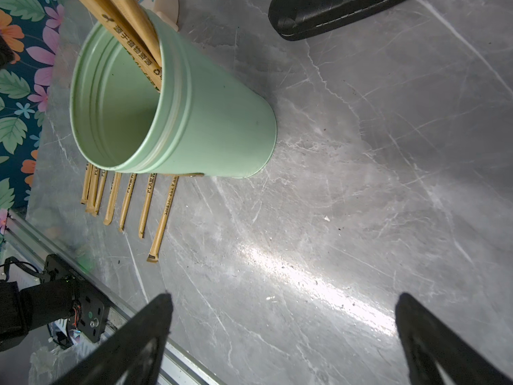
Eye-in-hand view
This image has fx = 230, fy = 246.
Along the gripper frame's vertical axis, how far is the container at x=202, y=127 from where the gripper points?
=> Move 0.044 meters up.
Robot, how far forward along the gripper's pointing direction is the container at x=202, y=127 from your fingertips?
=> Around 0.099 meters to go.
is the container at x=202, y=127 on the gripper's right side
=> nope
